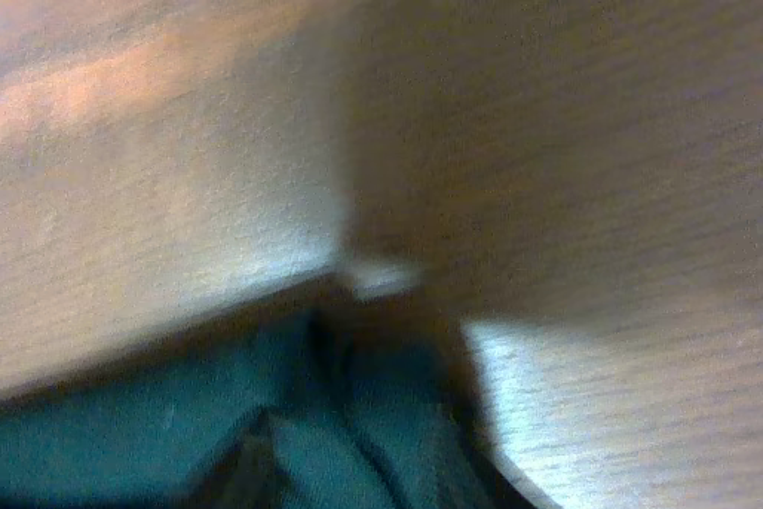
Query: how far till the fingertips are even with the dark cloth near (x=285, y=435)
Result: 1.0 inches
Query: The dark cloth sideways from the fingers: how far?
Result: 0.7 inches to the left
